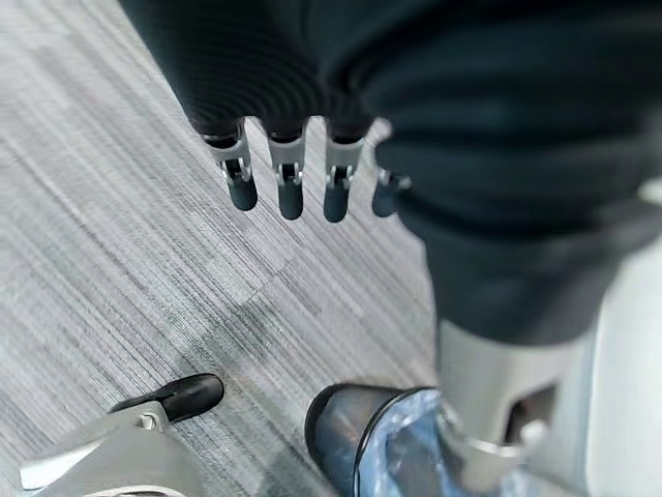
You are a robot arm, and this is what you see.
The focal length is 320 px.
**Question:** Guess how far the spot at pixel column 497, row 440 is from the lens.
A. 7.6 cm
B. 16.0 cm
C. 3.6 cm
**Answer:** A

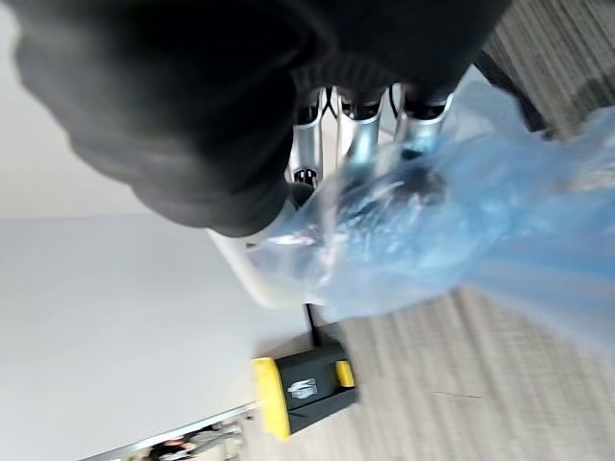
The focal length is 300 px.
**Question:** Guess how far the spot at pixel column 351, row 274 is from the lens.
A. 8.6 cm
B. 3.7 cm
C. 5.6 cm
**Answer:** A

